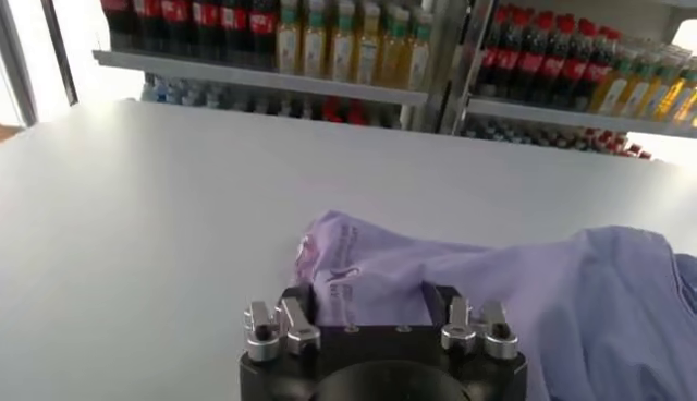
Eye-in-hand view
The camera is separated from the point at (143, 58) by 91 cm.
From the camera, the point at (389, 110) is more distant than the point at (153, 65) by 32 cm.
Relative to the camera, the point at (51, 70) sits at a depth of 151 cm.
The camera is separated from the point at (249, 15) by 91 cm.
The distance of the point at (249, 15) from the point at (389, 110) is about 54 cm.
